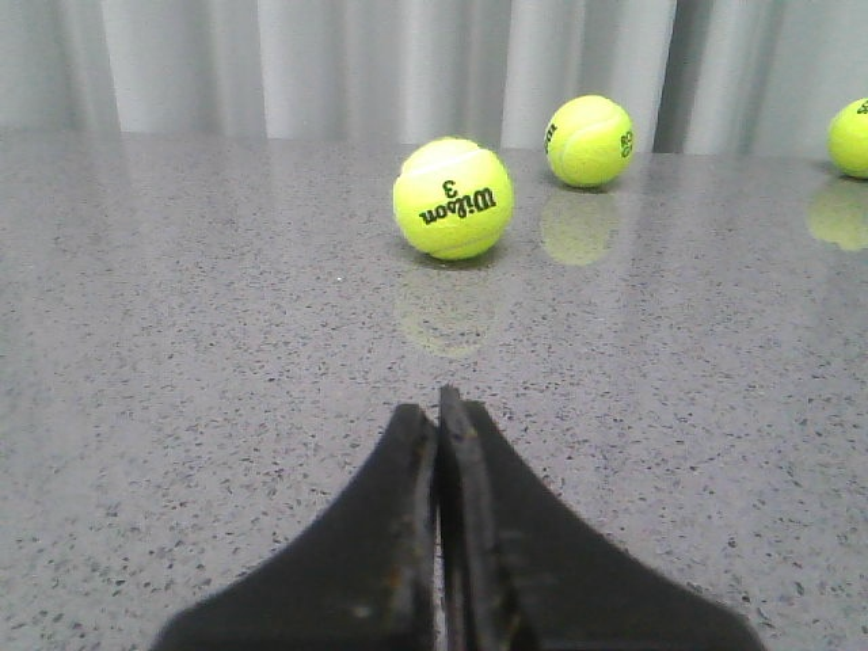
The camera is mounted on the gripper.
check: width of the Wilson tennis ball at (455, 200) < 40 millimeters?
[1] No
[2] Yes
1

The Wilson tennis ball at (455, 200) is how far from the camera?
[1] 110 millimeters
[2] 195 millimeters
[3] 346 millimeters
3

